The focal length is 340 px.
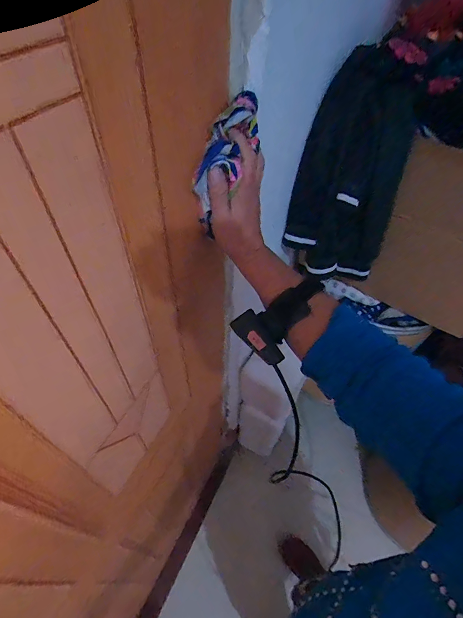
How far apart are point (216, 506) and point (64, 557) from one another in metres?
0.88

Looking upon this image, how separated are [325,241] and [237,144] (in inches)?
17.67

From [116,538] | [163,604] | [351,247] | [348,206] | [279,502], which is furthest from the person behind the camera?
[279,502]

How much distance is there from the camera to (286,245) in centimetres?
73.6

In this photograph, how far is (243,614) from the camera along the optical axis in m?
1.03

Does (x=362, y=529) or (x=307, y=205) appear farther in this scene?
(x=362, y=529)

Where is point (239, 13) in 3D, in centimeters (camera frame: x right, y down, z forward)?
(0.7, -26.9, 30.6)

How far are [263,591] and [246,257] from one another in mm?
1202

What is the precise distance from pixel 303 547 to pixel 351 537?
0.567 ft

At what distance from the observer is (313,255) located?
2.493 ft

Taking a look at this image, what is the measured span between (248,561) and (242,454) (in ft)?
1.06

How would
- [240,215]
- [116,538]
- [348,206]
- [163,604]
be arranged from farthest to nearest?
[163,604] > [348,206] > [116,538] > [240,215]

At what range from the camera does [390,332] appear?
33.33 inches

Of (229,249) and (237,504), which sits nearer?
(229,249)

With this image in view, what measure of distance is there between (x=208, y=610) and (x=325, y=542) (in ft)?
1.40

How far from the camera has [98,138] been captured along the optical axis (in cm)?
21.1

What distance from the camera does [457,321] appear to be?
886 millimetres

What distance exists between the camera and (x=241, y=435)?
4.006ft

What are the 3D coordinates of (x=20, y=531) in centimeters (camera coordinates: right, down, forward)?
(-18.0, 18.9, 28.6)

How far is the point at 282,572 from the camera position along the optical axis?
1102mm

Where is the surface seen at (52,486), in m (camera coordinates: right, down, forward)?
(-0.165, 0.163, 0.308)

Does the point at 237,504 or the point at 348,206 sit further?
the point at 237,504

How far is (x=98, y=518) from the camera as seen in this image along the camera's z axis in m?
0.44
